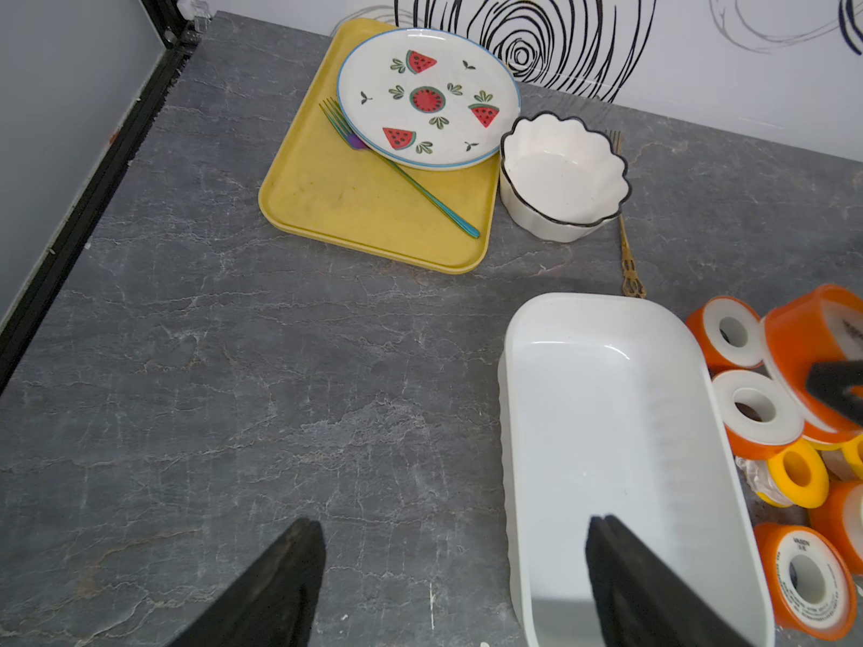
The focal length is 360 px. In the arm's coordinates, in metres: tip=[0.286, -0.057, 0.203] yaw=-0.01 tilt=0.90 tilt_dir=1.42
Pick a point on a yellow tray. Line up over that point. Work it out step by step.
Yellow tray: at (333, 194)
Spot straight below the gripper: (409, 509)
Offset right in the image ≈ -0.088 m
Offset up in the image ≈ 0.271 m
Image right, in the arm's axes = (cos(yaw), sin(yaw)) = (cos(-0.01), sin(-0.01)) = (1.000, -0.010)
Image up, in the arm's axes = (-sin(yaw), cos(yaw)) = (0.010, 1.000)
Move = offset right × image right + offset up × image up = -0.088 × (1.000, -0.010) + 0.271 × (0.010, 1.000) = (-0.085, 0.272) m
New position = tip + move = (0.286, -0.057) + (-0.085, 0.272) = (0.201, 0.215) m
Distance to move = √((-0.085)² + 0.272²) = 0.285 m
Lined up to begin with (within 0.02 m)? 0.285 ≥ 0.02, so no
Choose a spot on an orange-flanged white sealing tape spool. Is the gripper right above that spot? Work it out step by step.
Orange-flanged white sealing tape spool: at (811, 587)
Spot straight below the gripper: (409, 509)
Offset right in the image ≈ 0.323 m
Offset up in the image ≈ -0.057 m
Image right, in the arm's axes = (cos(yaw), sin(yaw)) = (cos(-0.01), sin(-0.01)) = (1.000, -0.010)
Image up, in the arm's axes = (-sin(yaw), cos(yaw)) = (0.010, 1.000)
Move = offset right × image right + offset up × image up = 0.323 × (1.000, -0.010) + (-0.057) × (0.010, 1.000) = (0.322, -0.060) m
New position = tip + move = (0.286, -0.057) + (0.322, -0.060) = (0.608, -0.117) m
Distance to move = √(0.322² + (-0.060)²) = 0.328 m
Lined up (within 0.02 m)? 0.328 ≥ 0.02, so no
